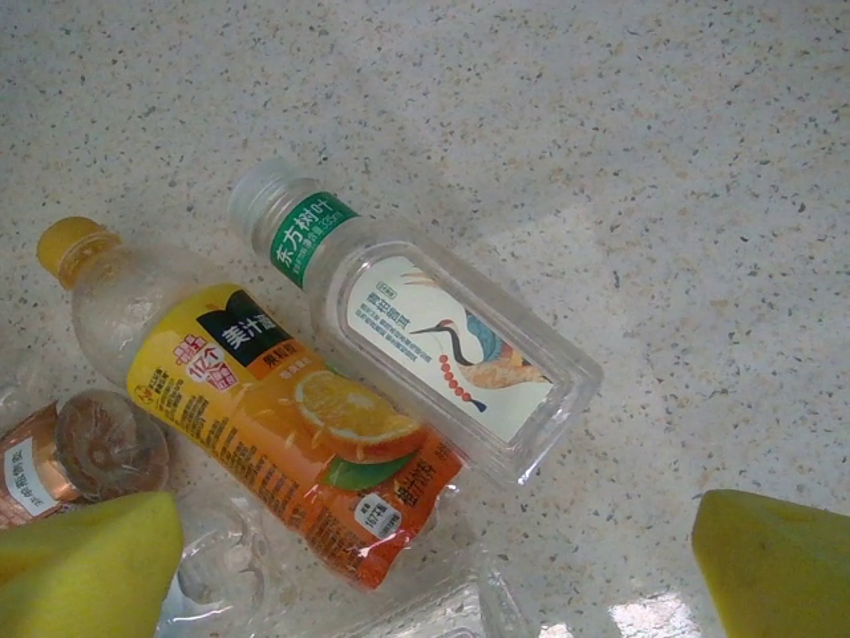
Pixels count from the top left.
- If x runs from the photo's left edge rightward, is the yellow cap located at <63, 242>'s x minus the orange juice bottle located at <352, 472>'s x positive?
- no
- Suppose a light puff of air blows the yellow cap located at <63, 242> slightly toward the camera's right. Do the yellow cap located at <63, 242> and the orange juice bottle located at <352, 472> end up closer together or further apart?
- closer together
